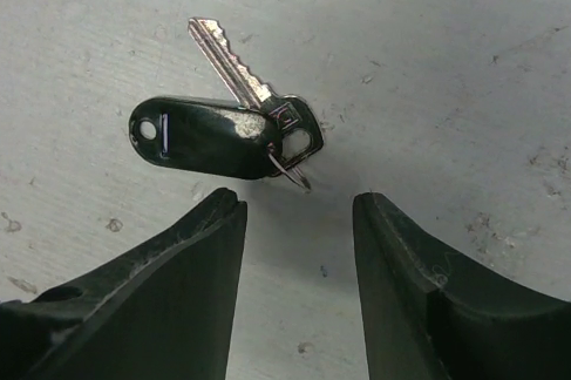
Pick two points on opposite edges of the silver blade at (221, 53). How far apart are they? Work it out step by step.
Physical span ≈ 3.2 cm
Edges: (193, 18), (262, 104)
Apparent span = √((262 - 193)² + (104 - 18)²) = 110 px
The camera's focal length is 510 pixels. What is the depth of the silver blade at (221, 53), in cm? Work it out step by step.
Depth = focal length · physical span / apparent span = 510 · 3.2 / 110 = 14.8 cm
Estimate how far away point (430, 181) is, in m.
0.156
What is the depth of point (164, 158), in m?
0.160
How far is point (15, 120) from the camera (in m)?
0.163
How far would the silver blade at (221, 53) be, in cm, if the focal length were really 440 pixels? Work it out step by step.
Depth = focal length · physical span / apparent span = 440 · 3.2 / 110 = 12.8 cm
